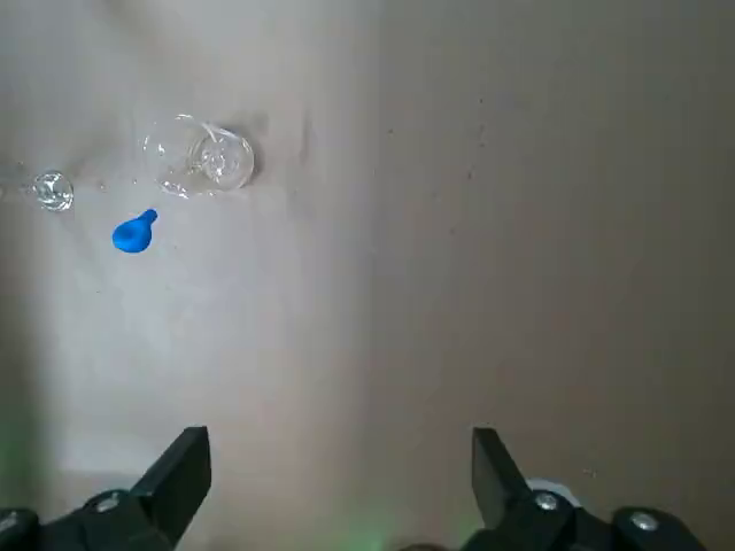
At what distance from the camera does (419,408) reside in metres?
0.656

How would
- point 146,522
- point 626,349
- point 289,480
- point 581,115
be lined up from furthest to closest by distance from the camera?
1. point 289,480
2. point 626,349
3. point 581,115
4. point 146,522

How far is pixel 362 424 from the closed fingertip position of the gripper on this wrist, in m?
0.542

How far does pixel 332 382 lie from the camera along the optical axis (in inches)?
26.10

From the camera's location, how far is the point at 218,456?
70.8 centimetres

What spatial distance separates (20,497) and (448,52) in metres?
0.984

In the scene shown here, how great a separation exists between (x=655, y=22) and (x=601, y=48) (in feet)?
0.215

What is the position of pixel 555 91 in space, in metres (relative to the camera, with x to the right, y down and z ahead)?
(0.235, -0.236, 0.558)

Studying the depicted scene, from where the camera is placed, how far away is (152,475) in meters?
0.108

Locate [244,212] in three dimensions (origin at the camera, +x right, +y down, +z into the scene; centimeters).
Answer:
(-17.7, -9.1, 62.9)

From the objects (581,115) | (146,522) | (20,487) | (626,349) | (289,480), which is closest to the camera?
(146,522)

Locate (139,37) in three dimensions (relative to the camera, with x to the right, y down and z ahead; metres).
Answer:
(-0.312, -0.327, 0.599)

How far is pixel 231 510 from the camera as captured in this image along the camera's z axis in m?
0.724

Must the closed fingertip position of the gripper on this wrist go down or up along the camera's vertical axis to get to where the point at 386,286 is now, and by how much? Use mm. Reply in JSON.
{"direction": "up", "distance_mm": 42}

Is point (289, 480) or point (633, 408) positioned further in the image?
point (289, 480)

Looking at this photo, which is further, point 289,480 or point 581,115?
point 289,480

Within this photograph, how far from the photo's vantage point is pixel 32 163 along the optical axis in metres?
0.648

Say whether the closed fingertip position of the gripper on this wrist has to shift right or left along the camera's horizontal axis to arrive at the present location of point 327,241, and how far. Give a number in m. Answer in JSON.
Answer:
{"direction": "left", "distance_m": 0.049}

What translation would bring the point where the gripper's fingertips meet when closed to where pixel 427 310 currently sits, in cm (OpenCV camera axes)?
(9.1, -0.8, 47.2)

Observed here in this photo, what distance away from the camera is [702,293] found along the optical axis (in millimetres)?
584

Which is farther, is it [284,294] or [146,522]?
[284,294]

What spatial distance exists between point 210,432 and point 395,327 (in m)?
0.343

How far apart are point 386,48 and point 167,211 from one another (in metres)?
0.379

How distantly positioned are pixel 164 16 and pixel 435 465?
74.1cm

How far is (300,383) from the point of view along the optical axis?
669 mm

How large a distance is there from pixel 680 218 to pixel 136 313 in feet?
2.550

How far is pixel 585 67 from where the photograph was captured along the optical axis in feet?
1.802
